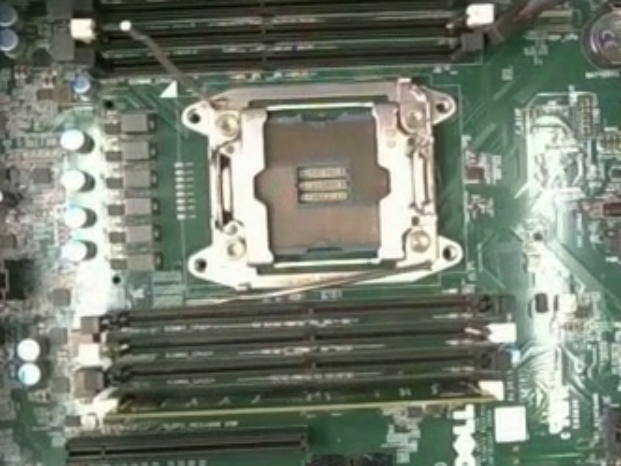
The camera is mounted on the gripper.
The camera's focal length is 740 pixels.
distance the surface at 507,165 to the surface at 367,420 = 111 mm
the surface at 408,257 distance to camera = 277 mm
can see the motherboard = yes
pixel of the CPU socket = 309,186
